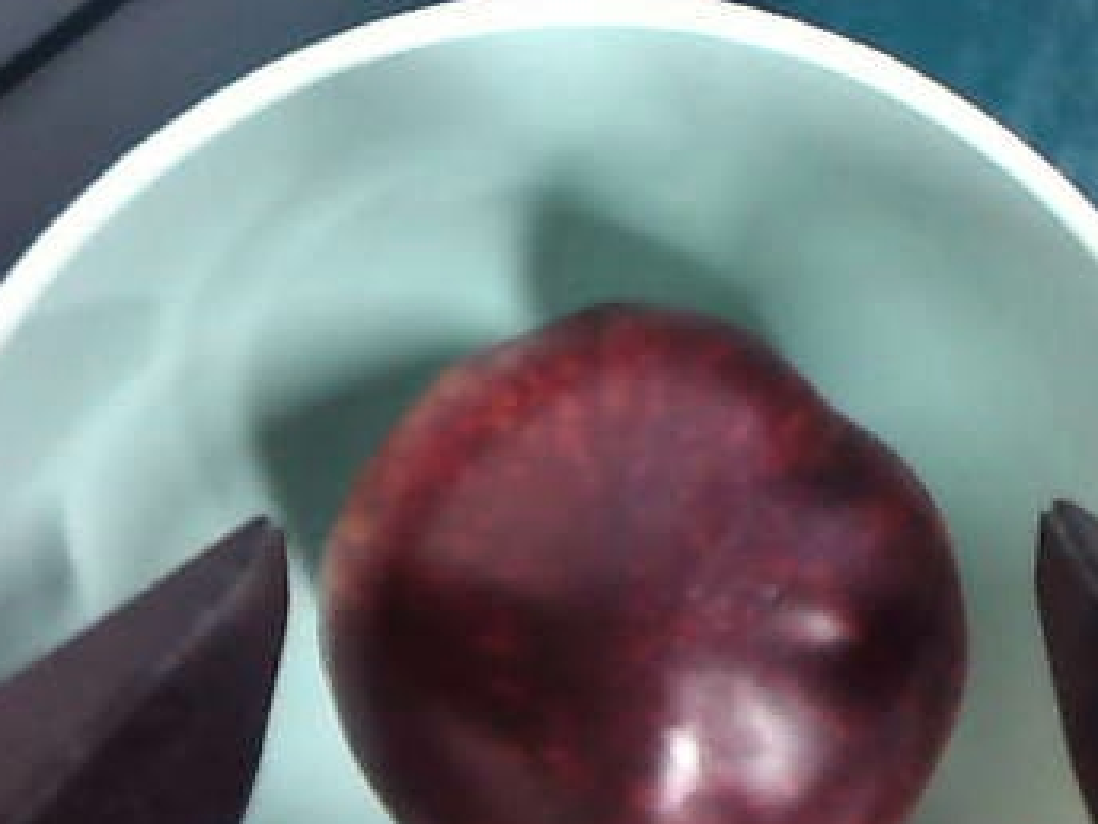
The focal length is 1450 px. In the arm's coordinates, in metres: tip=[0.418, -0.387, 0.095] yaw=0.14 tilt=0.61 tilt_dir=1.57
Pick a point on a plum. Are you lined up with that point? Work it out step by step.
Plum: pixel (646, 637)
Spot straight below the gripper: (680, 551)
Gap right in the image ≈ -0.003 m
Gap up in the image ≈ -0.007 m
Image right, in the arm's axes = (cos(yaw), sin(yaw)) = (cos(0.14), sin(0.14)) = (0.990, 0.140)
Image up, in the arm's axes = (-sin(yaw), cos(yaw)) = (-0.140, 0.990)
Move = gap right × image right + gap up × image up = -0.003 × (0.990, 0.140) + (-0.007) × (-0.140, 0.990) = (-0.002, -0.007) m
Target = tip + move = (0.418, -0.387) + (-0.002, -0.007) = (0.416, -0.394) m
Length of the move = √((-0.002)² + (-0.007)²) = 0.007 m
Lined up (within 0.02 m)? 0.007 < 0.02, so yes
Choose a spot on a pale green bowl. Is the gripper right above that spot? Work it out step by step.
Pale green bowl: pixel (585, 122)
Spot straight below the gripper: (680, 551)
Gap right in the image ≈ -0.007 m
Gap up in the image ≈ 0.044 m
Image right, in the arm's axes = (cos(yaw), sin(yaw)) = (cos(0.14), sin(0.14)) = (0.990, 0.140)
Image up, in the arm's axes = (-sin(yaw), cos(yaw)) = (-0.140, 0.990)
Move = gap right × image right + gap up × image up = -0.007 × (0.990, 0.140) + 0.044 × (-0.140, 0.990) = (-0.013, 0.043) m
Target = tip + move = (0.418, -0.387) + (-0.013, 0.043) = (0.405, -0.344) m
Length of the move = √((-0.013)² + 0.043²) = 0.045 m
Lined up (within 0.02 m)? 0.045 ≥ 0.02, so no
